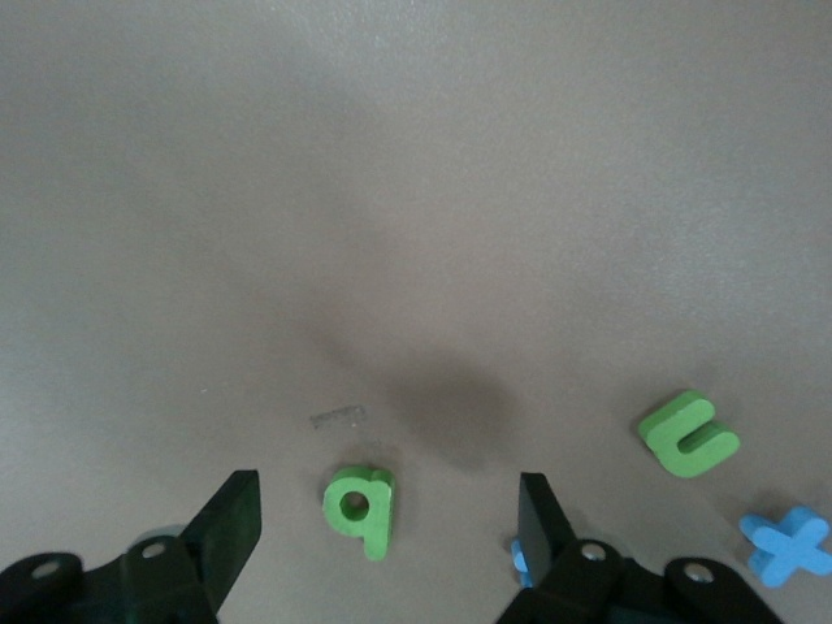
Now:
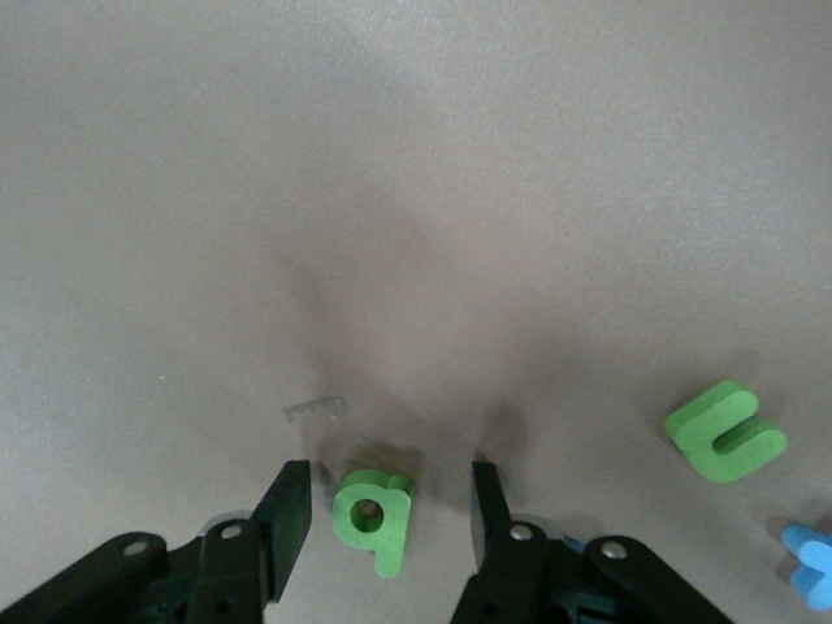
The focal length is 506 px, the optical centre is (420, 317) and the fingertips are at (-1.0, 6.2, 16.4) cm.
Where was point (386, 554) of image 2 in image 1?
[373, 539]
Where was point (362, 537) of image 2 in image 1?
[351, 525]
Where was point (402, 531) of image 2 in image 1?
[385, 518]
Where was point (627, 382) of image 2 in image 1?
[605, 393]
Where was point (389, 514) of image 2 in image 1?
[373, 503]
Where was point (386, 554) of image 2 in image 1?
[373, 539]
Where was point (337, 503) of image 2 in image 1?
[328, 496]
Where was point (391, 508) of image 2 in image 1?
[375, 499]
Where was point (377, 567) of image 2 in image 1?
[366, 551]
